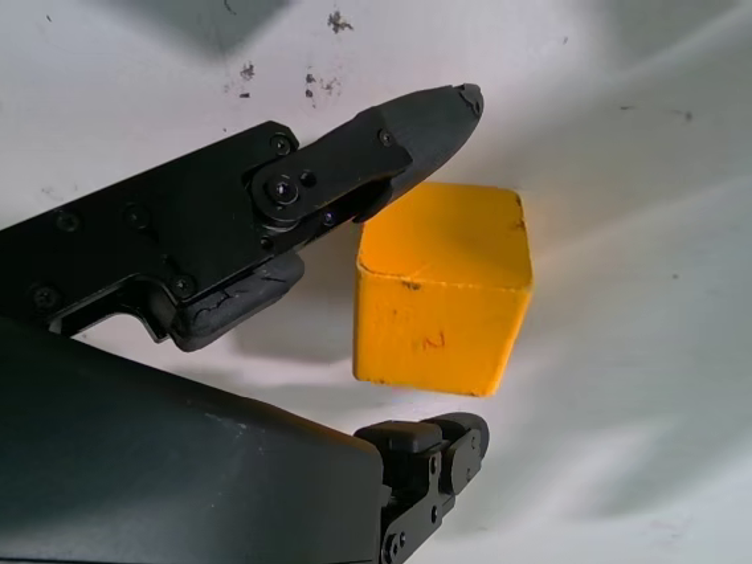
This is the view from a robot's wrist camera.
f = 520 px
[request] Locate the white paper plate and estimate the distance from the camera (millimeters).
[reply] This image doesn't seem to have a white paper plate in it.
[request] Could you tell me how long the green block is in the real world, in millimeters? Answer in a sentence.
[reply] I don't see the green block anywhere in the frame.
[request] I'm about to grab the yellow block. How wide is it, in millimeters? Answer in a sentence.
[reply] The true width of the yellow block is 46mm.
